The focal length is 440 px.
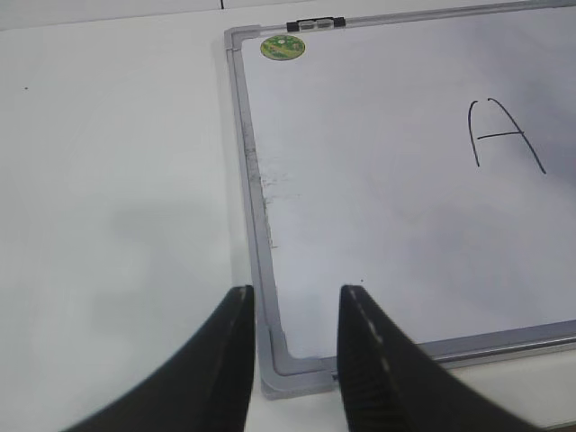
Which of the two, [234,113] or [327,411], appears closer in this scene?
[327,411]

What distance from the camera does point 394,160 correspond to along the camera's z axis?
44.7 centimetres

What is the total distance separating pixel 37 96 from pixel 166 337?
1.178ft

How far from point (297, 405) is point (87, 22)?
584 millimetres

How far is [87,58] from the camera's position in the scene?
57.8cm

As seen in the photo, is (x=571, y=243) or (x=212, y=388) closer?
(x=212, y=388)

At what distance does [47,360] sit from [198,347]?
1.018 ft

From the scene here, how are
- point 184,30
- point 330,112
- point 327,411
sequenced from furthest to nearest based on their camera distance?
1. point 184,30
2. point 330,112
3. point 327,411

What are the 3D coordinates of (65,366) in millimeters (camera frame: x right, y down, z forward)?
(-165, 123, 331)

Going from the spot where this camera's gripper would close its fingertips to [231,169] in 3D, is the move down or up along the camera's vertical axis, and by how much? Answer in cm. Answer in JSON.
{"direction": "up", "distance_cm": 6.7}

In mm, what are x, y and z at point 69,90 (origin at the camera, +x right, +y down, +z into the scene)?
(-262, -133, 536)

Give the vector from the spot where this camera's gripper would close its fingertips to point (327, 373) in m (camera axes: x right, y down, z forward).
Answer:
(0.025, 0.088, 0.198)

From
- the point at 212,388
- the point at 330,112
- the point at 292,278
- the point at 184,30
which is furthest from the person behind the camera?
the point at 184,30

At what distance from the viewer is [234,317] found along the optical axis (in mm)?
97

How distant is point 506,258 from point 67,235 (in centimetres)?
38.4

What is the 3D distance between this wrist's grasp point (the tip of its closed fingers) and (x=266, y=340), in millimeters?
224

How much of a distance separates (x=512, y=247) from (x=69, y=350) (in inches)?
14.42

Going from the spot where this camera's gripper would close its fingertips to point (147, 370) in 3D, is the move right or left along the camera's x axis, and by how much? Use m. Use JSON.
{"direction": "left", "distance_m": 0.106}

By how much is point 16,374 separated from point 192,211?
7.25 inches

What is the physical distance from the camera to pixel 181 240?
39.7 cm

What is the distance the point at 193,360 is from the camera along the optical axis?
0.081 metres

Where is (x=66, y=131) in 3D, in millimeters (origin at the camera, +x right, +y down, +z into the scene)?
(-244, -76, 491)

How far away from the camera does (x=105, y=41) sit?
1.966ft

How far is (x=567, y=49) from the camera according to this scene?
0.553 meters

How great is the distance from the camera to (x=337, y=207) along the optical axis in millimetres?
412

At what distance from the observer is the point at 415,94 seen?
0.510 m
